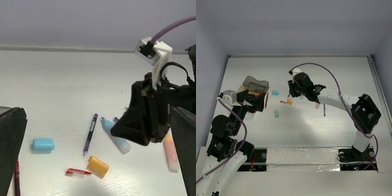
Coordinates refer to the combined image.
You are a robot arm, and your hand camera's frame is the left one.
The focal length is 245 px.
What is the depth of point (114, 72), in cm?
75.9
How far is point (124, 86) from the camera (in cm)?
72.2
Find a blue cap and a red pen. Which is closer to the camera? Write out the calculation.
Blue cap: at (43, 145), depth: about 48.3 cm
Red pen: at (16, 183), depth: about 42.2 cm
Depths: 42.2 < 48.3
Closer to the camera: red pen
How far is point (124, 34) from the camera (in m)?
0.865
